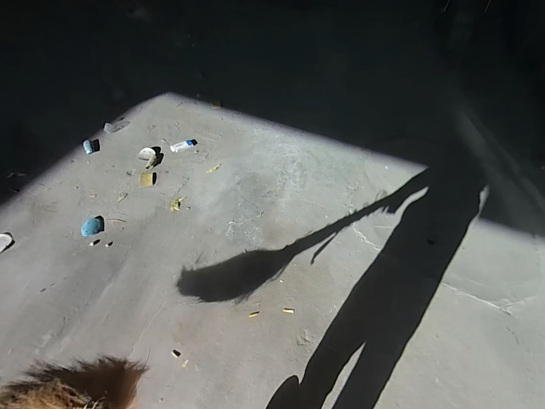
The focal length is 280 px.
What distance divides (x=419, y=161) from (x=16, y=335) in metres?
2.304

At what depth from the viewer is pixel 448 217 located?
1.673m

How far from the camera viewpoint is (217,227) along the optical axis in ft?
5.184

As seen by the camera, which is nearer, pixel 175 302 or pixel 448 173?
pixel 175 302

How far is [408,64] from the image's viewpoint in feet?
6.212

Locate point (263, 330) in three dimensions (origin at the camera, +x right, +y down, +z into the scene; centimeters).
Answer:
(-3.9, 56.4, 126.7)

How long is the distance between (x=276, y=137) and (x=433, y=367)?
1.590m

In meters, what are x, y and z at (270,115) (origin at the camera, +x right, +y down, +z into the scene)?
(-0.016, -0.682, 2.161)

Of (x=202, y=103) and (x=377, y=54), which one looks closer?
(x=377, y=54)

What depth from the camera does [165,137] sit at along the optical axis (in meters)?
1.970

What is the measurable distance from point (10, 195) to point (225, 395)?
5.194ft

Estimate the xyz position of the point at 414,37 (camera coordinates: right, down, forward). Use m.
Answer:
(0.924, -1.088, 1.841)

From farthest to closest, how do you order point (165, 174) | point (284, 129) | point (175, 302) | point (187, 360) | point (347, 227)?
point (284, 129) > point (165, 174) > point (347, 227) > point (175, 302) > point (187, 360)

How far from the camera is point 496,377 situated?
1206 mm

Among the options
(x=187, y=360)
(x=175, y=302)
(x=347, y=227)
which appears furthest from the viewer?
(x=347, y=227)

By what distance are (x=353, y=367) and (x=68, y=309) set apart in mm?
1267

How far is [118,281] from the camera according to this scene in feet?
4.349

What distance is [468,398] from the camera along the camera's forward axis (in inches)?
45.66

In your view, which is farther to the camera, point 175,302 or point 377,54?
point 377,54

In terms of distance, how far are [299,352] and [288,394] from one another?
16.2 cm

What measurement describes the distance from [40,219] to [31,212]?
0.214ft

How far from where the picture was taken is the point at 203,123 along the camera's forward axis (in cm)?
211.1

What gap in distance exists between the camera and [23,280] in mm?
1284
